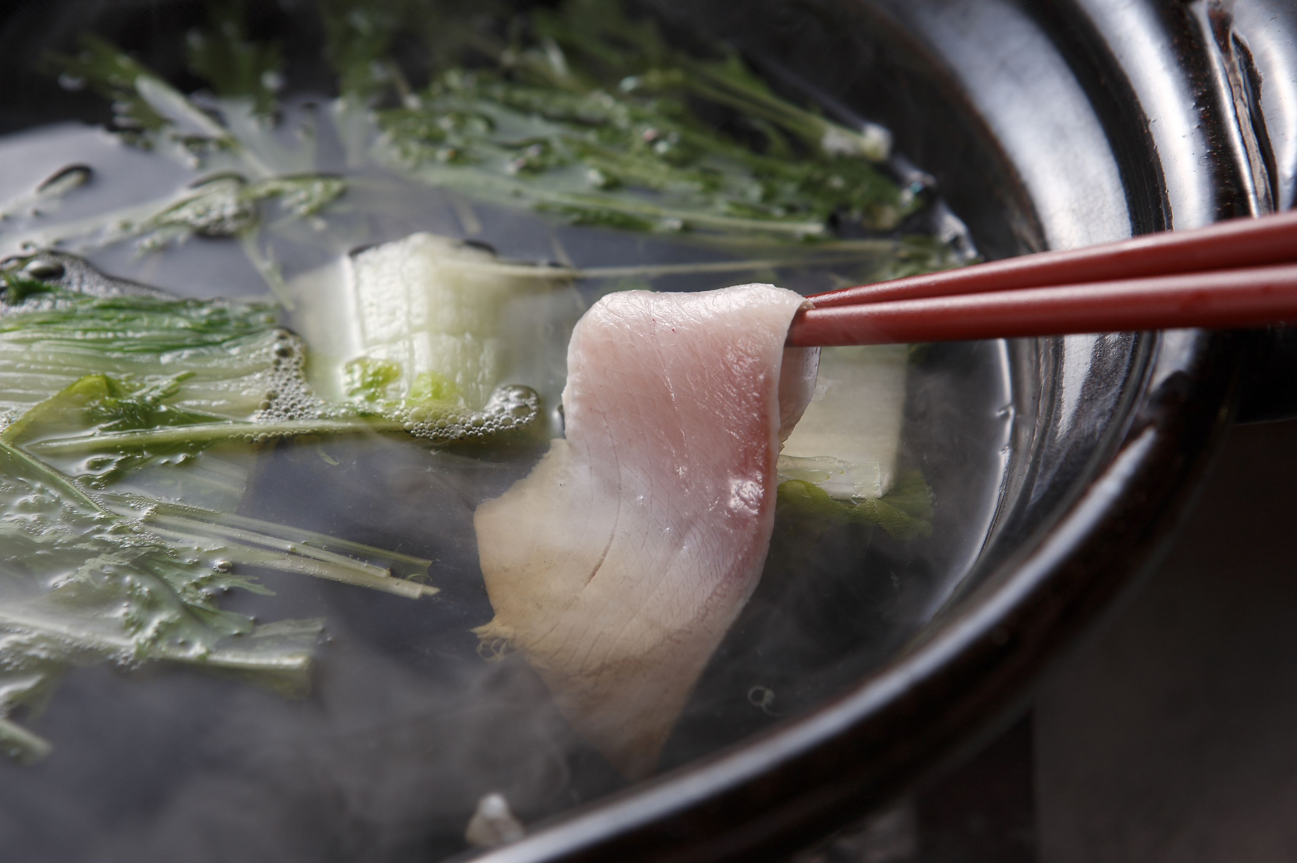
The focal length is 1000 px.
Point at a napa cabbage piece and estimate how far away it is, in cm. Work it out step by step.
Position in the image: (851, 423)
Edge pixels: (826, 493), (880, 346)
Size in the image = sqrt((880 - 826)^2 + (493 - 346)^2) = 157 px
Actual size ≈ 2.4 cm
Depth = focal length * actual size / size in the image = 1000 * 2.4 / 157 = 15.3 cm
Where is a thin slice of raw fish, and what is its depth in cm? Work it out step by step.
Position in the image: (645, 506)
Edge pixels: (575, 724), (726, 288)
Size in the image = sqrt((726 - 575)^2 + (724 - 288)^2) = 461 px
Actual size ≈ 6.4 cm
Depth = focal length * actual size / size in the image = 1000 * 6.4 / 461 = 13.9 cm
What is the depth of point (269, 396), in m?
0.158
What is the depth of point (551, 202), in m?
0.189
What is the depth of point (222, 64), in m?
0.218
